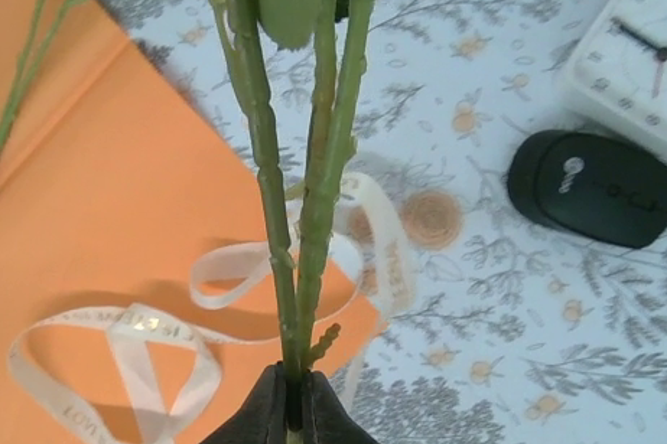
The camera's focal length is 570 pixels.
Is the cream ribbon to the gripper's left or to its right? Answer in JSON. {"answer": "left"}
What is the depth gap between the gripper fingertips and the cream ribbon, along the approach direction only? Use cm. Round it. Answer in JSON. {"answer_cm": 18}
